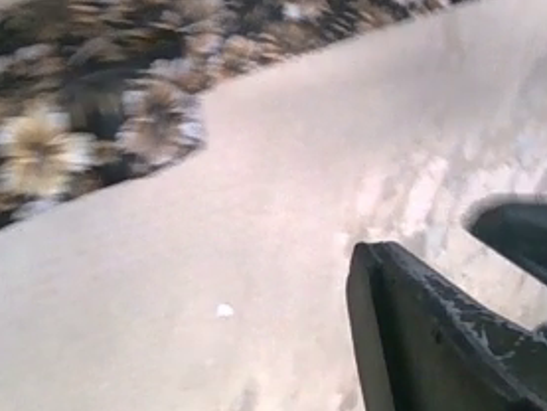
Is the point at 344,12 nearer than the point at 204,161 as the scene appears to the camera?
No

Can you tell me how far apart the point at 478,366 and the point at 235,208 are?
0.235 metres

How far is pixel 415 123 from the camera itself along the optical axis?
400mm

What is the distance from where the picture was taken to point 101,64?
0.769 feet

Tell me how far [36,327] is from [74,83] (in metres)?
0.094

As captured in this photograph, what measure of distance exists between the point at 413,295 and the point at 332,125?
9.31 inches

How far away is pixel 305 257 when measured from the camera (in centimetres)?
36.6

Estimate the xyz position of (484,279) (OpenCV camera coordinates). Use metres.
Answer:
(0.116, 0.040, 0.484)

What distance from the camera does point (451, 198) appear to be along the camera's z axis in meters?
0.436

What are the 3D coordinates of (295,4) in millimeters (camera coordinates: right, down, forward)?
(8, -74, 308)

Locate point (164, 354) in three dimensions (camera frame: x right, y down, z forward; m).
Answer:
(-0.041, 0.055, 0.320)

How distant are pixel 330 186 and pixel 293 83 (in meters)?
0.054

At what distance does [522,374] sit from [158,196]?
0.711ft

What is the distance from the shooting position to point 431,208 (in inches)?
16.79

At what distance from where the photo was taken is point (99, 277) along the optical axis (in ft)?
0.949

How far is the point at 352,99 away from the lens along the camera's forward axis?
1.187 ft

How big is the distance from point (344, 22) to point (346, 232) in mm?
97

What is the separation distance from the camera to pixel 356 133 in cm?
36.9

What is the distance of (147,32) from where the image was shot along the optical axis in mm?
263
